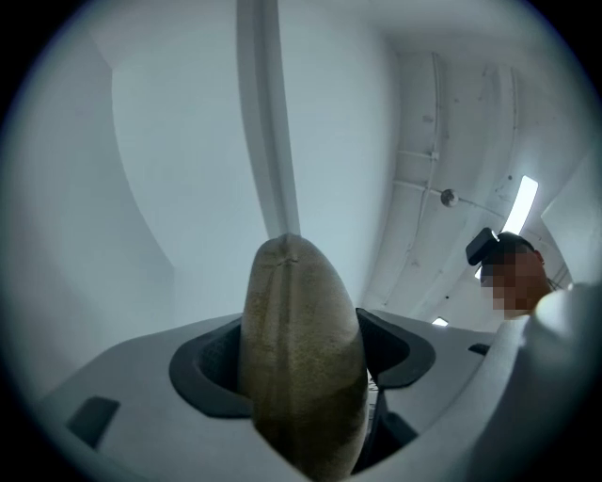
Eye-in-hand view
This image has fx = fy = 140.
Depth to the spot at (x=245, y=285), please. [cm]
102.9 centimeters
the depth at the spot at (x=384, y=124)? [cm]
109.6 centimeters
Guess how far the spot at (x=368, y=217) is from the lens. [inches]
63.1 inches
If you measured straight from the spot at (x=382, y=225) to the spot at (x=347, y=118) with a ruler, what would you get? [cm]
166.7 centimeters
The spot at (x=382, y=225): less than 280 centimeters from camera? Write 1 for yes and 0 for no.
1
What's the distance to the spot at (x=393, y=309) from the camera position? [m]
2.790 meters
